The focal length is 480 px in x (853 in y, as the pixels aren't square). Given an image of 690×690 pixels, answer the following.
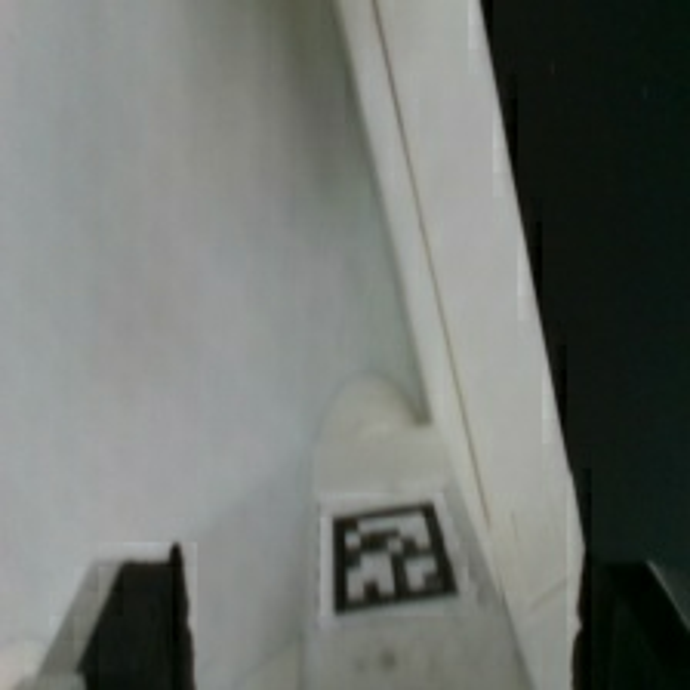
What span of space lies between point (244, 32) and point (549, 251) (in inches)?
3.62

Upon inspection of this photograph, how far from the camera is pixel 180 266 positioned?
136 millimetres

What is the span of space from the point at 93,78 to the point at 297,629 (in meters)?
0.105

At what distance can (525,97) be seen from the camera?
0.136m

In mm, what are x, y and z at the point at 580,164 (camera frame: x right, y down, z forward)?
(66, -28, 139)

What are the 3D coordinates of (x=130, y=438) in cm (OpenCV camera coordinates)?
(-6.3, 1.6, 14.2)

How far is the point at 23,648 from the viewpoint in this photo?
149mm

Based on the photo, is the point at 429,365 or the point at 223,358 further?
the point at 223,358

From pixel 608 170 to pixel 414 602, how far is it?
0.102 metres

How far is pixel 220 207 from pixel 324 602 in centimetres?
7.7

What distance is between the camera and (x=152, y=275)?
0.136m

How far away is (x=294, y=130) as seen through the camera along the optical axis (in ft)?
0.432

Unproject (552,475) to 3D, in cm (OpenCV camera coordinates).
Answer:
(5.0, 1.9, 12.1)

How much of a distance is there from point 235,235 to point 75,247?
43 millimetres

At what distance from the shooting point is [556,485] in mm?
121

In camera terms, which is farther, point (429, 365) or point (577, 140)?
point (577, 140)

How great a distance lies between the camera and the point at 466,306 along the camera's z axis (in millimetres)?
114

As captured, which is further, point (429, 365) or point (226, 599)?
point (226, 599)

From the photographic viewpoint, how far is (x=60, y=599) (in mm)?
147

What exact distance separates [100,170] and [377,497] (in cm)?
9.1

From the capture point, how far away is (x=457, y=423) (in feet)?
0.387
